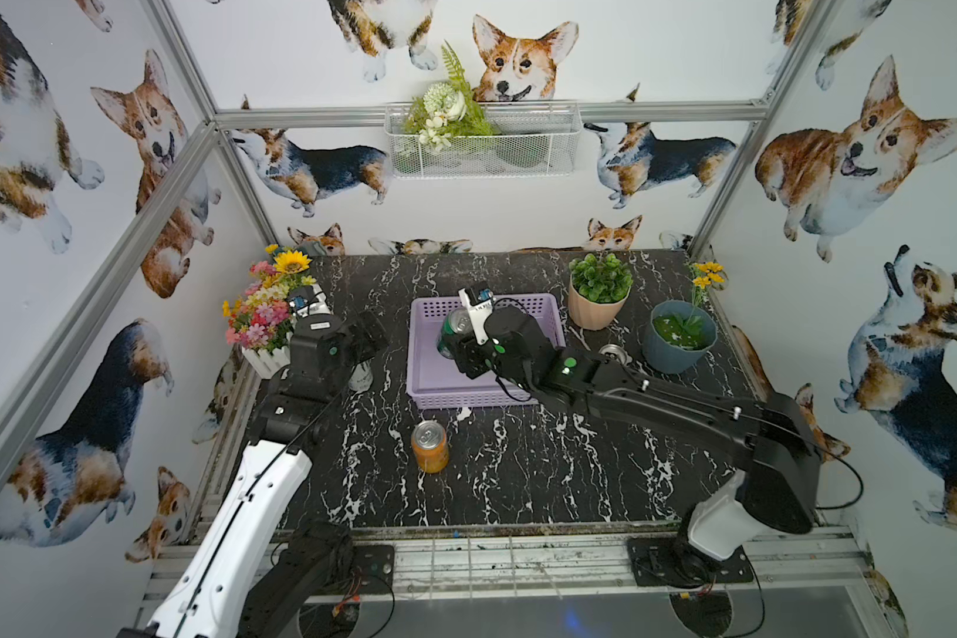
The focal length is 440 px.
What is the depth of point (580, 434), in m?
0.911
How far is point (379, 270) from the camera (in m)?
1.213
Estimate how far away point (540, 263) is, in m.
1.228
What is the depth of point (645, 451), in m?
0.889
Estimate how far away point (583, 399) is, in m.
0.547
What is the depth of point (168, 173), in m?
0.803
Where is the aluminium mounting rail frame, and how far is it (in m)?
(823, 561), 0.769 m
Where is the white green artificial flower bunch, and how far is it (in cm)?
(432, 130), 81.2 cm
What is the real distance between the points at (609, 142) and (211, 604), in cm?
105.2
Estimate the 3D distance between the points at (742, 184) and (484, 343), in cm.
82.3
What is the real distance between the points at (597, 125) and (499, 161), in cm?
24.1
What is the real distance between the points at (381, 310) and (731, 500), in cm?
82.8
